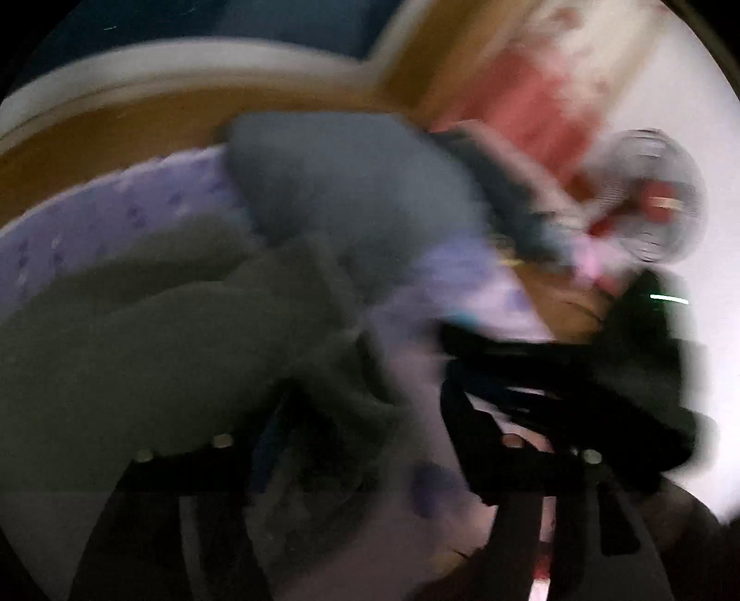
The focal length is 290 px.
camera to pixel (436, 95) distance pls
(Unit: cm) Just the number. 37.6
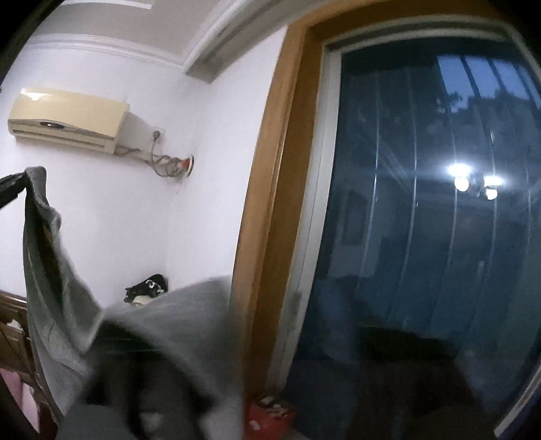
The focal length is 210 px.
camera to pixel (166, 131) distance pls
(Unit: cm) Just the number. 94.5
